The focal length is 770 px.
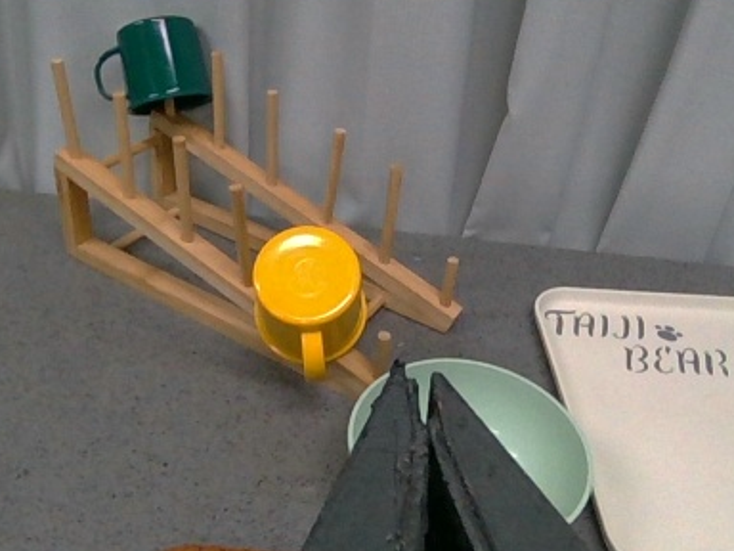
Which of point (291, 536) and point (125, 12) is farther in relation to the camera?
point (125, 12)

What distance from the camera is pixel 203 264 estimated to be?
54.6 cm

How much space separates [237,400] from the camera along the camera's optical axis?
522mm

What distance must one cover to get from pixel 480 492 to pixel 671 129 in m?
0.635

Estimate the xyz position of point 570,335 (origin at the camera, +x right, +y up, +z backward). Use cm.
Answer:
(16.1, -4.8, -61.5)

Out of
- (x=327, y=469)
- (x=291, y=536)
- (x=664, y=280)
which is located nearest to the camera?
(x=291, y=536)

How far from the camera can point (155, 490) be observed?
454 millimetres

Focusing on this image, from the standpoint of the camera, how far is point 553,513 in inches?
2.95

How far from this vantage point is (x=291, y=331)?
1.532ft

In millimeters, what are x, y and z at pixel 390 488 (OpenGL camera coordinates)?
(2, -21, -76)

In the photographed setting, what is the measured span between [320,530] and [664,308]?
0.642 m

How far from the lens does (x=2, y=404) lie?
0.500m

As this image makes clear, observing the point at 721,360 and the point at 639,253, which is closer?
the point at 721,360

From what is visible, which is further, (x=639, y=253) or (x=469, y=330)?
(x=639, y=253)

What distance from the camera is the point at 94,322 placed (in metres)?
0.577

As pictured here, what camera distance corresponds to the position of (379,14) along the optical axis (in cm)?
60.3

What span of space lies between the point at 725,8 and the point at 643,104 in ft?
0.325

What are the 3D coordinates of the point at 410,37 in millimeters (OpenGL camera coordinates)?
(34, 192, -611)

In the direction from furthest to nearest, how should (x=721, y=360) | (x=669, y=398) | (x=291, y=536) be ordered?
(x=721, y=360) > (x=669, y=398) > (x=291, y=536)

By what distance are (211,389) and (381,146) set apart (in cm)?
26.7

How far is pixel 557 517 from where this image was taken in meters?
0.074

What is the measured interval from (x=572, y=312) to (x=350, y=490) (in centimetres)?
59.3

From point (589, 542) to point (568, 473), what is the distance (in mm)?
47
